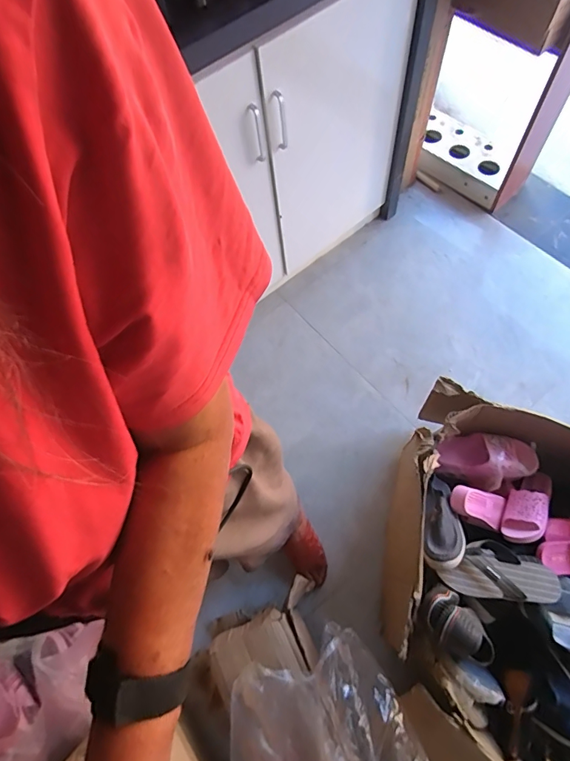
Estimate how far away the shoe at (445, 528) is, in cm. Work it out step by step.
Edge pixels: (435, 475), (435, 570)
Physical span across the view ≈ 21.1 cm
Apparent span = 570 − 475 = 95 px
Focal length ≈ 430 px
Distance = focal length × physical span ÷ apparent span = 430 × 21.1 ÷ 95 = 95.5 cm
